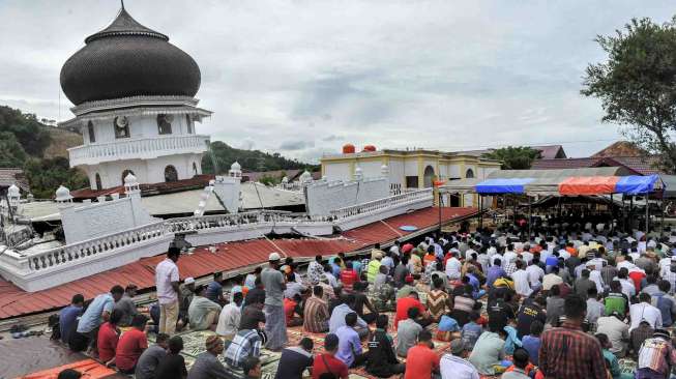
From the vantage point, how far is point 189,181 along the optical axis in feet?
71.8

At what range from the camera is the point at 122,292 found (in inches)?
347

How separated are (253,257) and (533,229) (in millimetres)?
11697

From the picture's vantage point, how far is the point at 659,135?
22703 millimetres

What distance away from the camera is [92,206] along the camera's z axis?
13.5 meters

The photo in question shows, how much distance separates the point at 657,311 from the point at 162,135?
19302 mm

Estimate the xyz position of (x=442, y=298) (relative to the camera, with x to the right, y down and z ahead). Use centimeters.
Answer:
(203, 212, 948)

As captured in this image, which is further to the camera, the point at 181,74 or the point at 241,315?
the point at 181,74

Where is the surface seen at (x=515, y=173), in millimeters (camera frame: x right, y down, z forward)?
(7532, -683, 20750)

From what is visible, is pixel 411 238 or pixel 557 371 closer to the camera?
pixel 557 371

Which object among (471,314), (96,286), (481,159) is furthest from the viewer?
(481,159)

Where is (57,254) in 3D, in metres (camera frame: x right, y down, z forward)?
(-6.93, 1.60, 12.04)

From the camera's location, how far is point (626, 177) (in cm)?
1719

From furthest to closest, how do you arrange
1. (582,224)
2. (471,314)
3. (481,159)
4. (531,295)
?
(481,159)
(582,224)
(531,295)
(471,314)

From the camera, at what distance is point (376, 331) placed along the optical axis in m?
7.12

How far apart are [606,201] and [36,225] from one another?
949 inches

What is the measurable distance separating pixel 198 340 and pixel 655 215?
77.8 feet

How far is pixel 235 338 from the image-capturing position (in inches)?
266

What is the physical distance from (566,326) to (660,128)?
2279 centimetres

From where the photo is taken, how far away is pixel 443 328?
844cm

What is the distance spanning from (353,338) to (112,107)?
17.5m

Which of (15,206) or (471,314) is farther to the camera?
(15,206)

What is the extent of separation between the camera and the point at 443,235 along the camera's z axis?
778 inches
